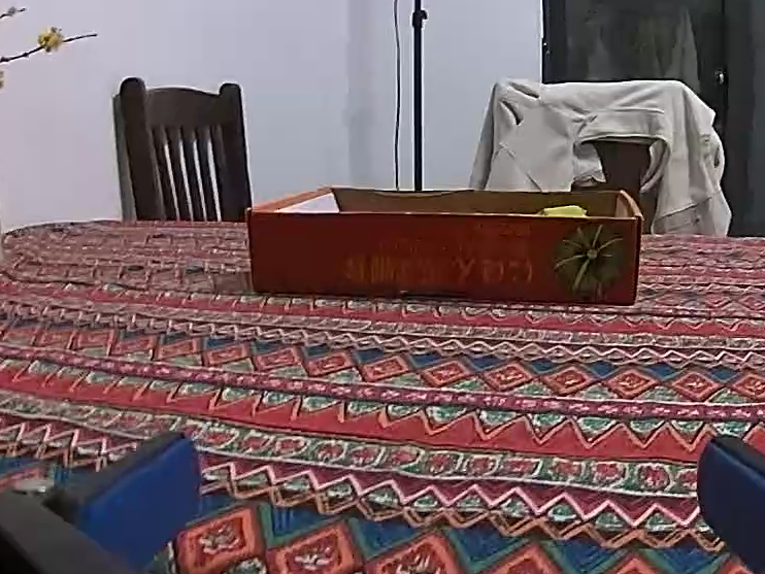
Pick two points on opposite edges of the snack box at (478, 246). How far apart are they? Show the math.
Actual size ≈ 32.8 cm
Edge pixels: (247, 246), (641, 246)
Size in the image = 641 − 247 = 394 px
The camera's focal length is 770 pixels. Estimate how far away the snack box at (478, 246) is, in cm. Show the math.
Distance = focal length × actual size ÷ size in the image = 770 × 32.8 ÷ 394 = 64.1 cm
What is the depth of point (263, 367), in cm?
45.3
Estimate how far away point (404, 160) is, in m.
2.247
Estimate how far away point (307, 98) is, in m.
2.021
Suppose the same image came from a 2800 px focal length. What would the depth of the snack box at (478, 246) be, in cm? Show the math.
Distance = focal length × actual size ÷ size in the image = 2800 × 32.8 ÷ 394 = 233.1 cm
